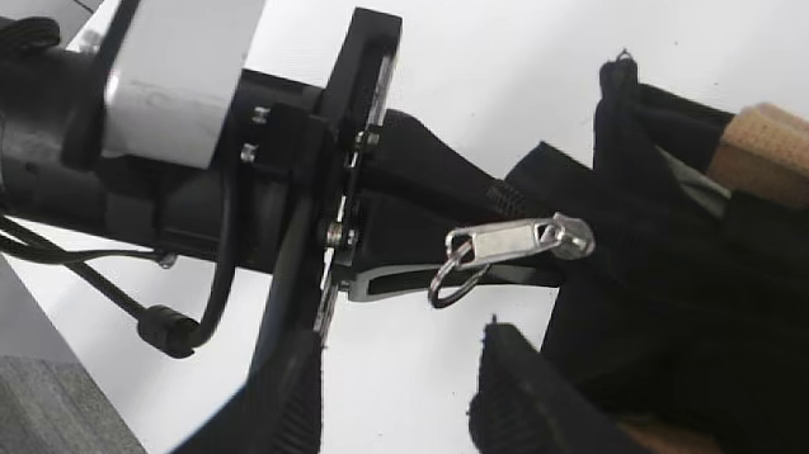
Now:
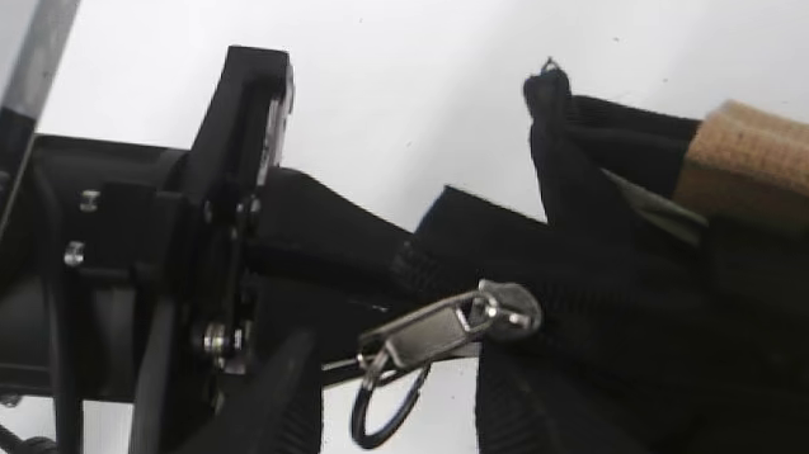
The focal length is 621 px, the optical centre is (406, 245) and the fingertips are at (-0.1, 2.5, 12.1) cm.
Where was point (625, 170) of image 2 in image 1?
[671, 146]
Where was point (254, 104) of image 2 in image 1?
[370, 58]
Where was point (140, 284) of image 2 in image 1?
[293, 183]
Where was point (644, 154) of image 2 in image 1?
[689, 131]
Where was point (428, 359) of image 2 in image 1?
[502, 263]
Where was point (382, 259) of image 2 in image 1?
[468, 192]
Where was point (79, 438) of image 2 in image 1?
[227, 296]
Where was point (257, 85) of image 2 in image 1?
[375, 42]
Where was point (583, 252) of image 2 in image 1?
[631, 201]
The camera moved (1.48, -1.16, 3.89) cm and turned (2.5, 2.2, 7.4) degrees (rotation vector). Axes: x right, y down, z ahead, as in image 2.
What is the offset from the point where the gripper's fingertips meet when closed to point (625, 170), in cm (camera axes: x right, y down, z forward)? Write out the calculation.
Same point in image 1: (671, 146)
Lens distortion: small
With the camera's turn undone = (671, 146) rotated by (-2.5, -2.2, -7.4) degrees = (629, 144)
Disparity in y = 144 − 170 = -26 px
Pixels from centre = 144 − 245 = -101 px
Depth = (focal length × move down − pixels from centre × move ahead) / disparity = (621 × (-1.16) − (-101) × 3.89) / (-26) = (-720.36 − (-392.89)) / (-26) = -327.47 / (-26) = 12.6 cm
Right of the camera = (x − centre x) × depth / focal length = (625 − 406) × 12.6 / 621 = 4.4 cm
Down from the camera = (y − centre y) × depth / focal length = (170 − 245) × 12.6 / 621 = -1.5 cm
Offset = (right, down, depth) − fingertips = (4.4, -1.5, 12.6) − (-0.1, 2.5, 12.1) = (4.5, -4.0, 0.5) cm
Is that point where the fingertips would close? no
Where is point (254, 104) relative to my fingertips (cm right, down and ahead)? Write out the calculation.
Same point in image 1: (370, 58)
Lens distortion: small
With the camera's turn undone = (370, 58) rotated by (-2.5, -2.2, -7.4) degrees = (325, 94)
Disparity in x = 325 − 254 = 71 px
Pixels from centre = 325 − 406 = -81 px
Depth = (focal length × move right − pixels from centre × move ahead) / disparity = (621 × 1.48 − (-81) × 3.89) / 71 = (919.08 − (-315.09)) / 71 = 1234.17 / 71 = 17.4 cm
Right of the camera = (x − centre x) × depth / focal length = (254 − 406) × 17.4 / 621 = -4.3 cm
Down from the camera = (y − centre y) × depth / focal length = (104 − 245) × 17.4 / 621 = -4.0 cm
Offset = (right, down, depth) − fingertips = (-4.3, -4.0, 17.4) − (-0.1, 2.5, 12.1) = (-4.2, -6.5, 5.3) cm
Is that point where the fingertips would close? no
